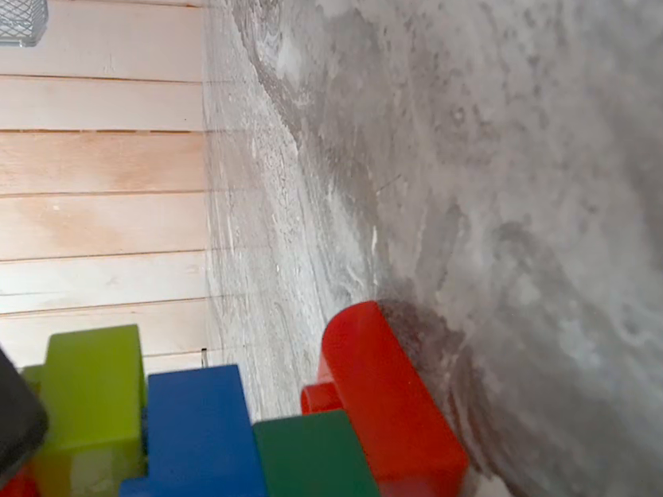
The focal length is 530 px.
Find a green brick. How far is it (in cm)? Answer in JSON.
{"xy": [91, 382], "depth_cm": 11.0}
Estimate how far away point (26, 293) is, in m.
0.608
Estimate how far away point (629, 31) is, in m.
0.060
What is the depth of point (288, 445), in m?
0.097
